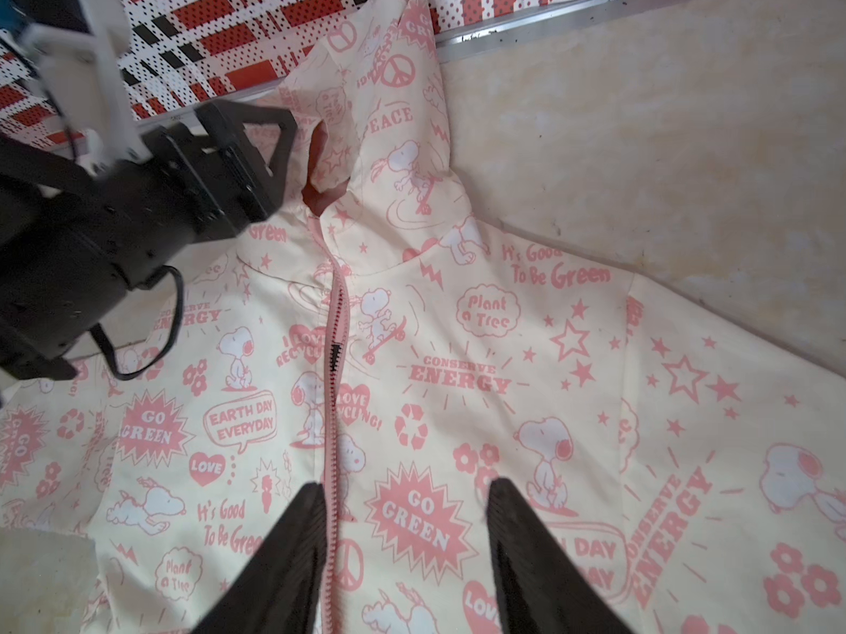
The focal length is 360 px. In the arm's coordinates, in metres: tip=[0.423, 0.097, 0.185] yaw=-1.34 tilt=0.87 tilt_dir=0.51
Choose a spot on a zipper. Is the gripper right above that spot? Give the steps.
Zipper: at (335, 381)
Spot straight below the gripper: (477, 479)
Offset right in the picture ≈ -0.112 m
Offset up in the picture ≈ 0.066 m
Picture right, in the arm's axes = (cos(yaw), sin(yaw)) = (cos(-1.34), sin(-1.34)) = (0.229, -0.973)
Picture up, in the arm's axes = (-sin(yaw), cos(yaw)) = (0.973, 0.229)
Move = offset right × picture right + offset up × picture up = -0.112 × (0.229, -0.973) + 0.066 × (0.973, 0.229) = (0.039, 0.124) m
Goal = tip + move = (0.423, 0.097) + (0.039, 0.124) = (0.462, 0.221) m
Length of the move = √(0.039² + 0.124²) = 0.130 m
Lined up (within 0.02 m)? 0.130 ≥ 0.02, so no
